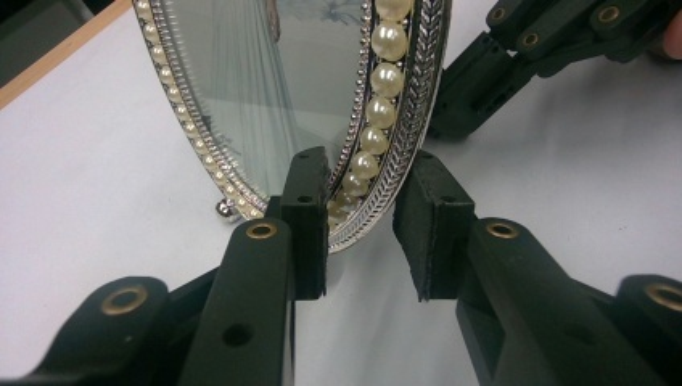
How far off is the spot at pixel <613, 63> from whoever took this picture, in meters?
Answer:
0.179 m
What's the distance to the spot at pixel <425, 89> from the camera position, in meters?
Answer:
0.079 m
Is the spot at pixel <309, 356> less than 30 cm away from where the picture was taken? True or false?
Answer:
true
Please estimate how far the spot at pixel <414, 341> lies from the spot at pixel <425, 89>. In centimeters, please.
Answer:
9.0 cm
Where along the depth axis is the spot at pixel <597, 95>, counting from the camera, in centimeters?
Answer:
16.9 cm
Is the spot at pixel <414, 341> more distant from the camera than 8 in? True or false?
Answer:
false
